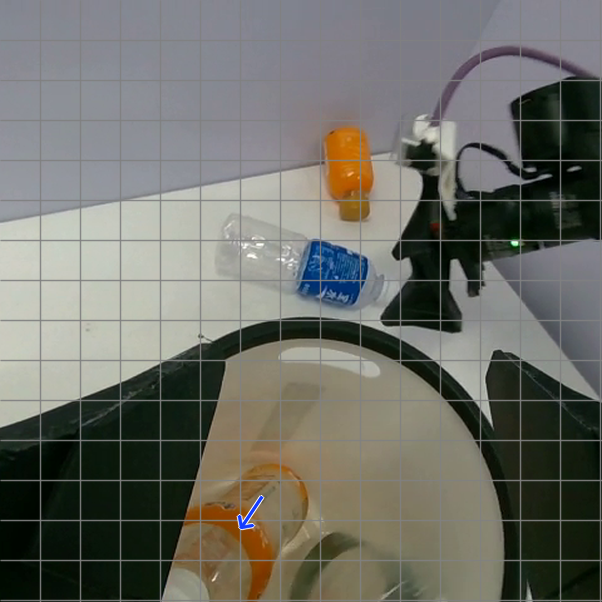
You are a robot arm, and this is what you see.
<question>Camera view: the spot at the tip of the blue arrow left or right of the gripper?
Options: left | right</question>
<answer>left</answer>
